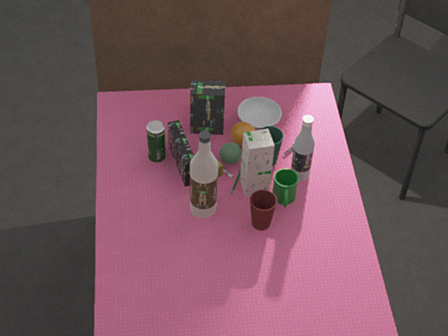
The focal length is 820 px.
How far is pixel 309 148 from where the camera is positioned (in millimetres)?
2344

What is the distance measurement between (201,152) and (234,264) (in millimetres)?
322

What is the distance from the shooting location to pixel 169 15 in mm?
2694

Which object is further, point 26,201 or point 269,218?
point 26,201

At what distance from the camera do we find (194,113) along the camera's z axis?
2499 millimetres

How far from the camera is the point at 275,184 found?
2344mm

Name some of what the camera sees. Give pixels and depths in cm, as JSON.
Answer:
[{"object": "box", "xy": [180, 150], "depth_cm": 238.3}]

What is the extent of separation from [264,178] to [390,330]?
55.3 centimetres

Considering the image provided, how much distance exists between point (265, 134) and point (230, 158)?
19.1cm

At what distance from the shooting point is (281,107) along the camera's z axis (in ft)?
8.720

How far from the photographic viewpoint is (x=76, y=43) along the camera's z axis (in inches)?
164.83

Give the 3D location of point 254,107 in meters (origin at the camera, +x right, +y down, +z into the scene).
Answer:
(0.098, -0.194, 2.635)

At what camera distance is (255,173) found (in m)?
2.331

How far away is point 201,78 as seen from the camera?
9.552 ft

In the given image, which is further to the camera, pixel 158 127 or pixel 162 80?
pixel 162 80

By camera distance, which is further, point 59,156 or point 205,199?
point 59,156

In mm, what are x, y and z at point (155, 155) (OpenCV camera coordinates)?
(-204, -39, 2447)

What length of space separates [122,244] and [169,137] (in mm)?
393
